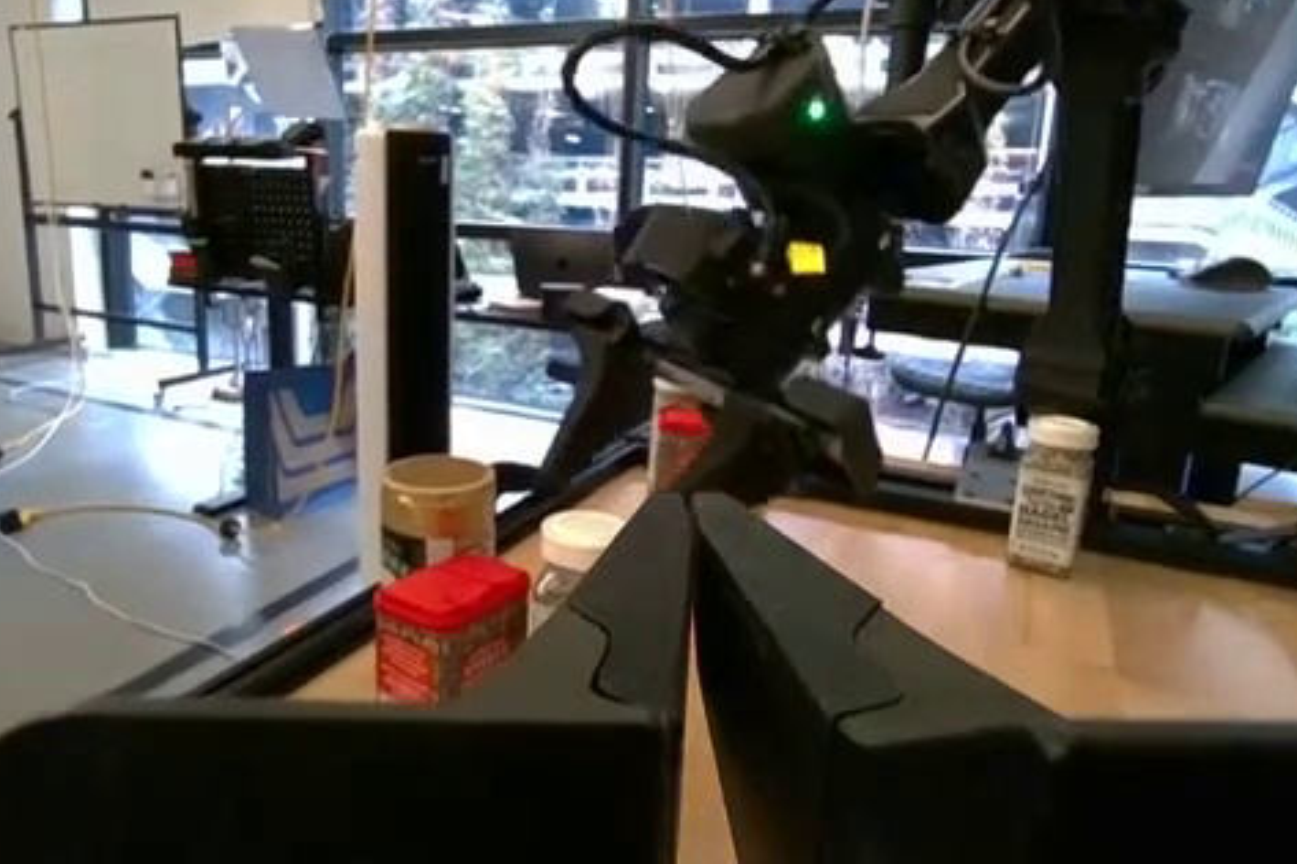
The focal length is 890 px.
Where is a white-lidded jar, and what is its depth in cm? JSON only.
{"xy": [1054, 481], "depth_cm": 62.1}
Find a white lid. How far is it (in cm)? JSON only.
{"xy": [579, 533], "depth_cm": 39.6}
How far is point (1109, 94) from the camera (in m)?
0.581
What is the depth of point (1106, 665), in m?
0.508
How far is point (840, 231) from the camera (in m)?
0.423
